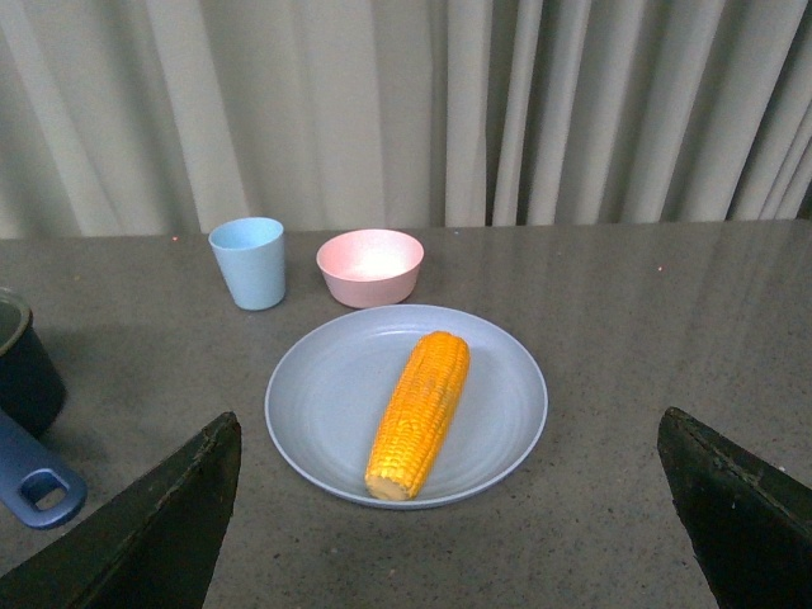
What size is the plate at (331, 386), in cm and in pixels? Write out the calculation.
Physical size: about 21.5 cm
Opposite edges: (265, 407), (547, 407)
Size in the image = 547 - 265 = 282 px
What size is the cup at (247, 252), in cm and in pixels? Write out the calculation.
Physical size: about 10.1 cm
Opposite edges: (246, 218), (250, 310)
Size in the image = sqrt((250 - 246)^2 + (310 - 218)^2) = 92 px
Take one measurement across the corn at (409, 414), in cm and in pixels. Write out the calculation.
Physical size: about 4.5 cm
Opposite edges: (388, 405), (447, 430)
Size in the image = sqrt((447 - 388)^2 + (430 - 405)^2) = 64 px
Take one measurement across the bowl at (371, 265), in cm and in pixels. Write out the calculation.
Physical size: about 11.0 cm
Opposite edges: (321, 268), (419, 268)
Size in the image = 419 - 321 = 98 px
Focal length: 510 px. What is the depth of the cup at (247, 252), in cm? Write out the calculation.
Depth = focal length * physical size / size in the image = 510 * 10.1 / 92 = 56.0 cm
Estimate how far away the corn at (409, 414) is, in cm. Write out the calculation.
Depth = focal length * physical size / size in the image = 510 * 4.5 / 64 = 35.9 cm
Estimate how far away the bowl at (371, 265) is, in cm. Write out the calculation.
Depth = focal length * physical size / size in the image = 510 * 11.0 / 98 = 57.2 cm
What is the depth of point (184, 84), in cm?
59.2
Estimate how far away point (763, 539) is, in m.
0.074
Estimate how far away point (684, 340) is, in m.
0.496
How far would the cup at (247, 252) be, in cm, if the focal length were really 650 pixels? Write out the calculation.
Depth = focal length * physical size / size in the image = 650 * 10.1 / 92 = 71.4 cm
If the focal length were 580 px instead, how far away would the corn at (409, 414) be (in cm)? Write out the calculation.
Depth = focal length * physical size / size in the image = 580 * 4.5 / 64 = 40.8 cm
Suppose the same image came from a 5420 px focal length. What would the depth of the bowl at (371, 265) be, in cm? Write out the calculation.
Depth = focal length * physical size / size in the image = 5420 * 11.0 / 98 = 608.4 cm
